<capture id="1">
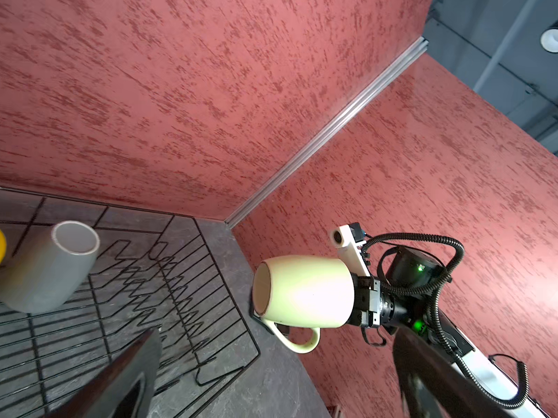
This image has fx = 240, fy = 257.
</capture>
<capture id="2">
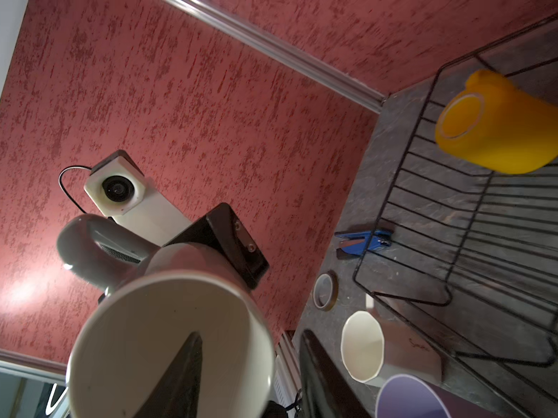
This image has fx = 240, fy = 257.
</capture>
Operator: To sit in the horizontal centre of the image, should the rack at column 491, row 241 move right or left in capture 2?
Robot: left
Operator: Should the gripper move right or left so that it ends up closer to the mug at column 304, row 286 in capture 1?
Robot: right
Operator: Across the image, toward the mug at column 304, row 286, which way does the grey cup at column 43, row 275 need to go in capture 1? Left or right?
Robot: right
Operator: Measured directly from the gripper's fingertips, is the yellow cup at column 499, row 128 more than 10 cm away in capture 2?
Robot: Yes.
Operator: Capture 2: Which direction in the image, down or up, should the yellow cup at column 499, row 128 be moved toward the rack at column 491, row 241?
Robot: down
